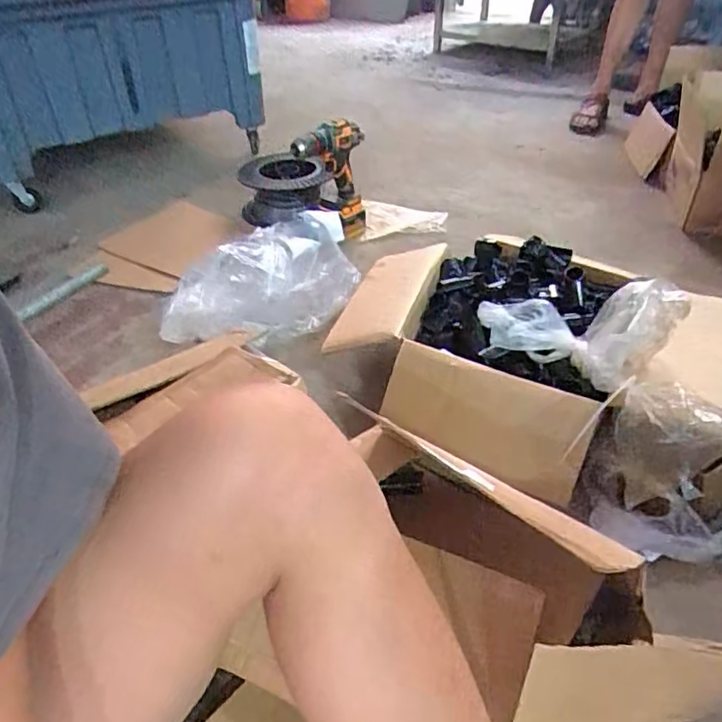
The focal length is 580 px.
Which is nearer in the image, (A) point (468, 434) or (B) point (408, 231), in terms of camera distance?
(A) point (468, 434)

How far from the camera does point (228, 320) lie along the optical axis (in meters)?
1.013

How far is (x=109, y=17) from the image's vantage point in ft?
4.786

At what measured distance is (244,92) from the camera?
70.52 inches

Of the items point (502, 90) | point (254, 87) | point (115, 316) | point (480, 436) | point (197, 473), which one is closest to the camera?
point (197, 473)

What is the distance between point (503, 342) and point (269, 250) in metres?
0.479

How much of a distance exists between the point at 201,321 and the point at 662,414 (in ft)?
2.300

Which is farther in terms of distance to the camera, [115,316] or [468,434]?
[115,316]

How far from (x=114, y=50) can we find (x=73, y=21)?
0.537 feet

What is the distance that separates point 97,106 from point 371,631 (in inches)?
66.63

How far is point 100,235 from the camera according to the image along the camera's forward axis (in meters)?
1.674

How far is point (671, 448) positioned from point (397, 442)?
297 millimetres

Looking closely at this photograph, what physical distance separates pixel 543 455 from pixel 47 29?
4.836 feet

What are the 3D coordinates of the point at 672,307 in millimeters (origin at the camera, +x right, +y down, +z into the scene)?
(369, -63, 690)

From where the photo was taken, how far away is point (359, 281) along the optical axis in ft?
3.493

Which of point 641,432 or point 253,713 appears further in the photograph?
point 641,432

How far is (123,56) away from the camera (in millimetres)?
1570

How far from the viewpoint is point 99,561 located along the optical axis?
1.165 feet

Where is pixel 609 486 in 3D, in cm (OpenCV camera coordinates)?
(29.7, 15.0, 69.7)

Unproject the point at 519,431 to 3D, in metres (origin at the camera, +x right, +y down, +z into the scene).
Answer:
(0.198, 0.088, 0.728)

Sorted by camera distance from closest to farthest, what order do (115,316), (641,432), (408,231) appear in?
(641,432)
(115,316)
(408,231)

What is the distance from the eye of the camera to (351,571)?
363 millimetres

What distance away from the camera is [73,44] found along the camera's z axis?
1.449 m
